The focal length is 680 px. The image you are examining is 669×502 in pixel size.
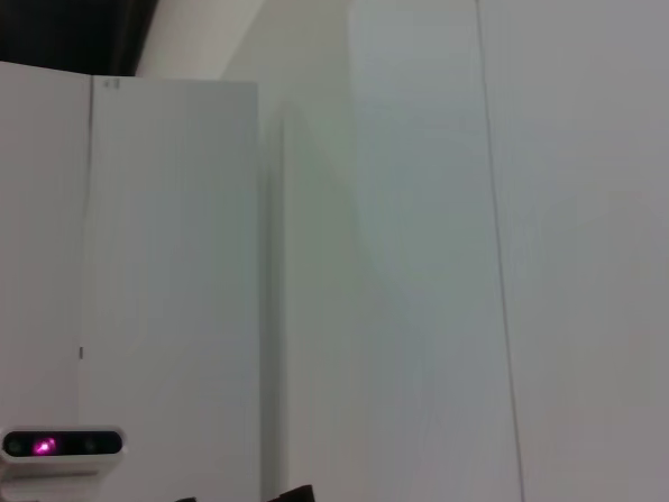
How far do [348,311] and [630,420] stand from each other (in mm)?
563

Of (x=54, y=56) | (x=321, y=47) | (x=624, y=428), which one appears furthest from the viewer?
(x=54, y=56)

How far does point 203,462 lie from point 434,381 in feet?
2.104

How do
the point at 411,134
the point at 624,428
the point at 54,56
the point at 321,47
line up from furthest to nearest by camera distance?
the point at 54,56
the point at 321,47
the point at 411,134
the point at 624,428

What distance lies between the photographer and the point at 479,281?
790 millimetres

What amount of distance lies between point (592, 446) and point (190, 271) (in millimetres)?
937

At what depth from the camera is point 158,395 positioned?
4.369 feet

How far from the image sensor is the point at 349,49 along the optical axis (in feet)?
3.738

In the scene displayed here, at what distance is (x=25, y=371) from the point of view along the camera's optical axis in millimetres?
1294

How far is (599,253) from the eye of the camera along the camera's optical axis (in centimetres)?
62.9

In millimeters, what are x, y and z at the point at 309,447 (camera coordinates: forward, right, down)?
(1211, -45, 348)

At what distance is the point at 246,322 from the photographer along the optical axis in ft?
4.536

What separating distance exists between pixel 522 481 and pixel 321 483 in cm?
51.8

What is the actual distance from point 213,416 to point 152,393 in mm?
126

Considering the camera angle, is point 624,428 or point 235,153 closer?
point 624,428

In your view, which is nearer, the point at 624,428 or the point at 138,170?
the point at 624,428

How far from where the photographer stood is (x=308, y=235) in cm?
127.1

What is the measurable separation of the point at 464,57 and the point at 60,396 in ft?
3.161

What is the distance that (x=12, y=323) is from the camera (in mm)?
1305

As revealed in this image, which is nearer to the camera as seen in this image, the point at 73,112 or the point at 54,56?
the point at 73,112

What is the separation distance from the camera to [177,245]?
4.572 ft

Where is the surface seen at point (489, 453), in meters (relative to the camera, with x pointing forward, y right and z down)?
(0.758, 0.173, 0.225)

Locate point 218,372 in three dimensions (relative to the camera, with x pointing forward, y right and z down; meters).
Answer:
(1.357, -0.230, 0.241)
